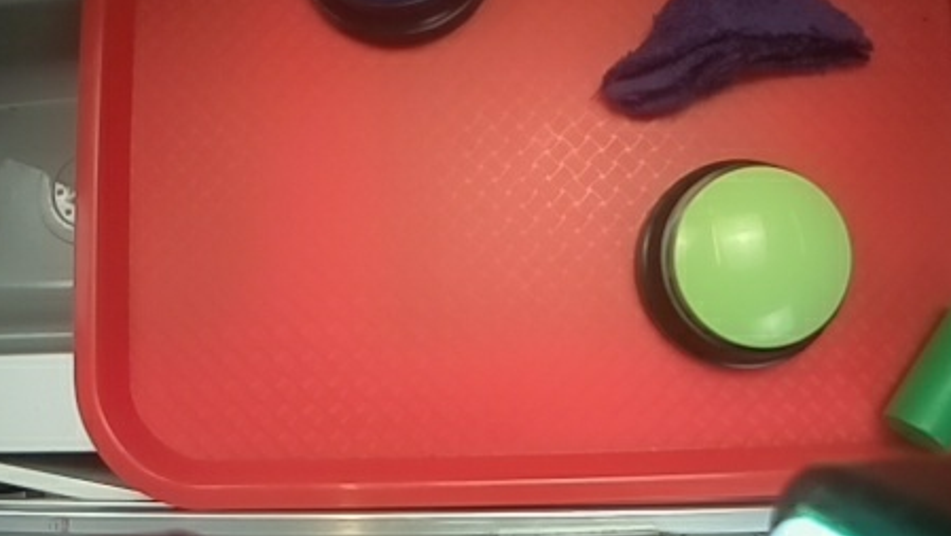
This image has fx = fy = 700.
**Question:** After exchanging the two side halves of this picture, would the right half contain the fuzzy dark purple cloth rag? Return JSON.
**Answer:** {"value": "no"}

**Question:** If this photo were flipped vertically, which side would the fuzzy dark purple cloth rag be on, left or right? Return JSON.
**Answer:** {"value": "right"}

